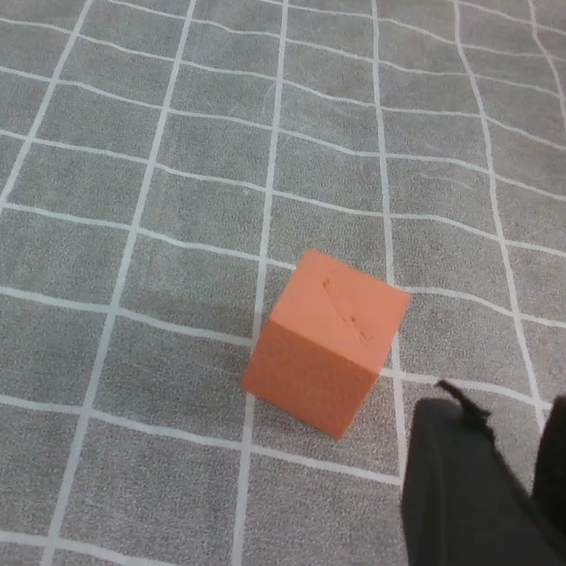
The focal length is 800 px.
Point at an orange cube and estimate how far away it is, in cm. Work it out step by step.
Pixel: (327, 341)
Edge pixels: (289, 414), (360, 271)
Size in pixels = √((360 − 289)² + (414 − 271)²) = 160 px
Real size ≈ 4.9 cm
Distance = focal length × real size / size in pixels = 800 × 4.9 / 160 = 24.5 cm
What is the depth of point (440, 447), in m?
0.100
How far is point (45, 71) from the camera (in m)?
0.353
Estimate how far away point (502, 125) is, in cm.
39.5
